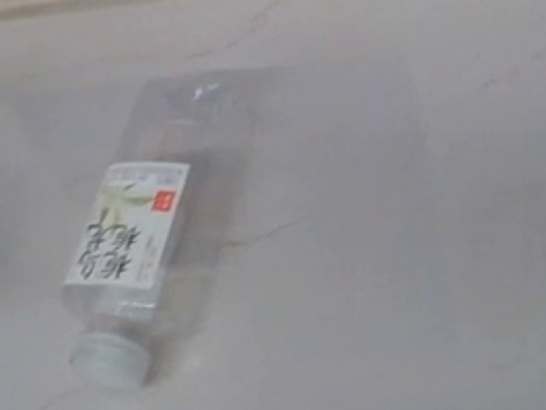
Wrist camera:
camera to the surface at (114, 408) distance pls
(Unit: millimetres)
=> 444 millimetres
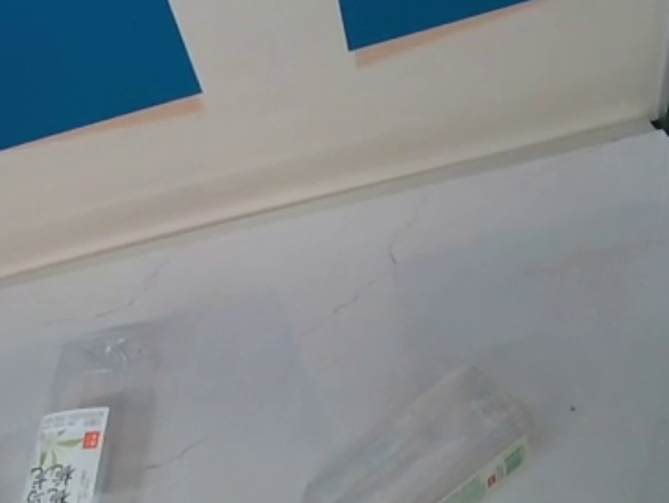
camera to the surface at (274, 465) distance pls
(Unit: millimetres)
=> 493 millimetres
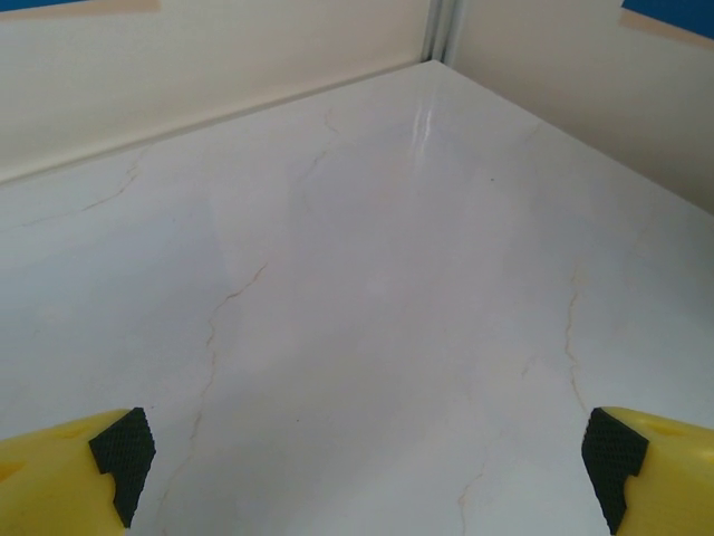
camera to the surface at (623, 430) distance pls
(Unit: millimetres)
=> 80 millimetres
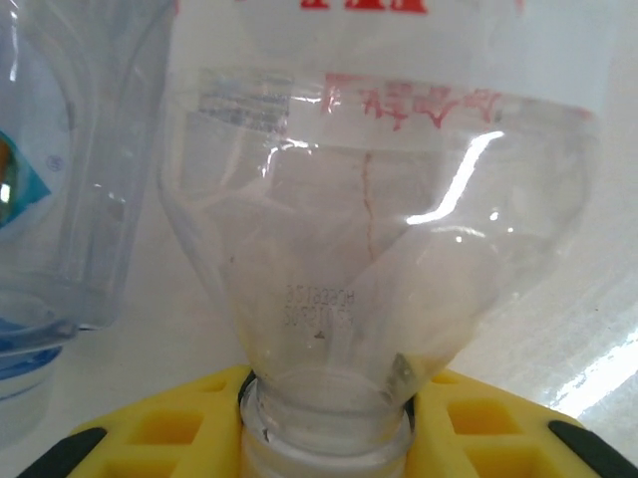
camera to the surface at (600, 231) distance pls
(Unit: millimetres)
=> 94 millimetres
